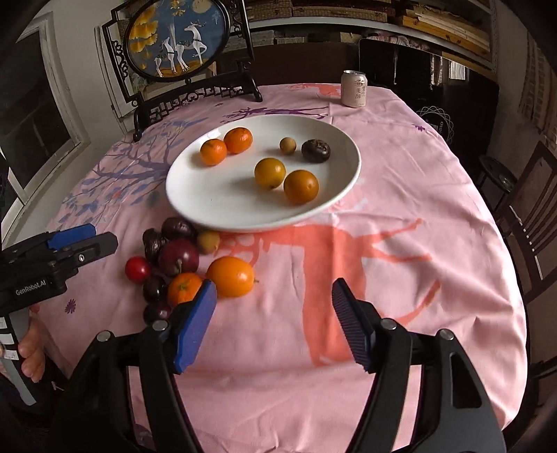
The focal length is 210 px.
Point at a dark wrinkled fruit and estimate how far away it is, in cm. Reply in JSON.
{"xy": [316, 151], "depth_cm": 26.6}
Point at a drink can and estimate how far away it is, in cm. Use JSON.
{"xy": [352, 81], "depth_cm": 38.3}
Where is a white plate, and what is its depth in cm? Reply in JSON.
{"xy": [221, 197], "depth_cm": 25.5}
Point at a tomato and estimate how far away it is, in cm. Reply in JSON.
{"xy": [138, 268], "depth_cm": 18.3}
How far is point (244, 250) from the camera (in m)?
0.211
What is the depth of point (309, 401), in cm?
11.2
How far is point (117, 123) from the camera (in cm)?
107.8
